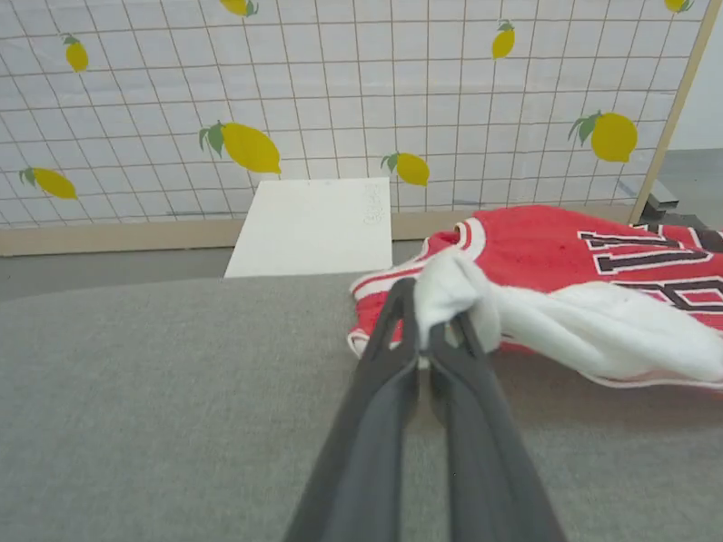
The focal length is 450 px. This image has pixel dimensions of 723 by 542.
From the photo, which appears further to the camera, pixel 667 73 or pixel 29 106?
pixel 29 106

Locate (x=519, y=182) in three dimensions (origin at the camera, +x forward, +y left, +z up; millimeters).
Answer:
(749, -277, 157)

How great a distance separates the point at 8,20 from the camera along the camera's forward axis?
60.0 centimetres

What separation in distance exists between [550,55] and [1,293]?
1.013 m

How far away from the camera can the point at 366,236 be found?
0.641 metres

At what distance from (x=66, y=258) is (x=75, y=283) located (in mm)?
90

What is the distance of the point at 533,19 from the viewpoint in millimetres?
577

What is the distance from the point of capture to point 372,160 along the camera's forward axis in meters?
0.732

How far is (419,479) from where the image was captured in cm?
16.7

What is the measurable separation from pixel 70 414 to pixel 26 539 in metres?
0.056

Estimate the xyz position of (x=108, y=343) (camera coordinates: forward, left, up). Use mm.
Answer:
(250, 136, -39)

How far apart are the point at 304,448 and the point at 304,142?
23.61 inches

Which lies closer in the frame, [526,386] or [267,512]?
[267,512]

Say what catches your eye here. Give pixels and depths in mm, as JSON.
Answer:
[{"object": "bench", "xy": [51, 457], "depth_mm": 200}]

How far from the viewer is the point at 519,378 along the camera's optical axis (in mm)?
202

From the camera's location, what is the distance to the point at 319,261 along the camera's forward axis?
609mm

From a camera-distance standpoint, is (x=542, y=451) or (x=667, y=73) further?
(x=667, y=73)

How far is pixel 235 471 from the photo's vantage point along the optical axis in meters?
0.184
